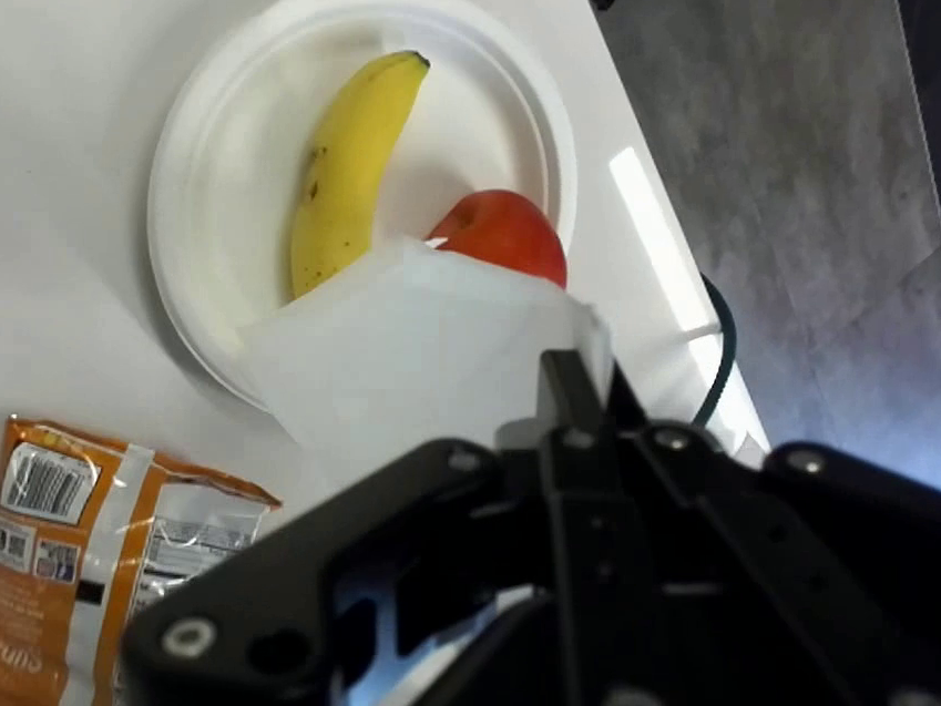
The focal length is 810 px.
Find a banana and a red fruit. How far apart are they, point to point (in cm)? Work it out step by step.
Banana: pixel (354, 165), depth: about 37.5 cm
Red fruit: pixel (504, 233), depth: about 38.4 cm
Offset across the image: about 7.7 cm
Depth offset = 38.4 - 37.5 = 0.9 cm
Distance = sqrt(offset across the image^2 + depth offset^2) = sqrt(7.7^2 + 0.9^2) = 7.8 cm
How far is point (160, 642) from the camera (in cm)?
8.4
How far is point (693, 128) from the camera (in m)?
1.55
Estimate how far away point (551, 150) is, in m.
0.43
